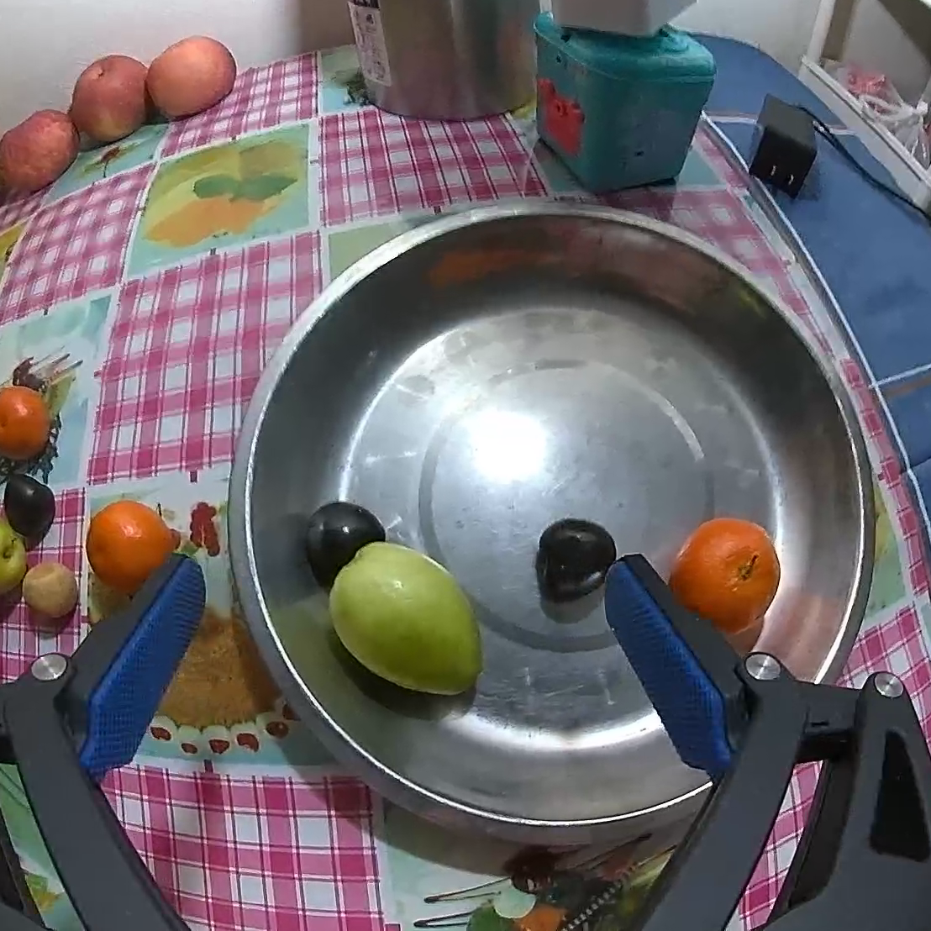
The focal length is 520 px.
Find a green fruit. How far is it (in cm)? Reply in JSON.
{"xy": [401, 614], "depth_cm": 13.9}
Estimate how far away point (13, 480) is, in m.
0.19
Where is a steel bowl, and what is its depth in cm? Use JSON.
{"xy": [512, 367], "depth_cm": 20.9}
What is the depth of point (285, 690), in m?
0.14
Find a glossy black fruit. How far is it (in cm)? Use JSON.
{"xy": [340, 530], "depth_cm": 16.7}
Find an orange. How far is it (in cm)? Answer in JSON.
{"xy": [728, 572], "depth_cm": 13.2}
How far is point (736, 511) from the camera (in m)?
0.17
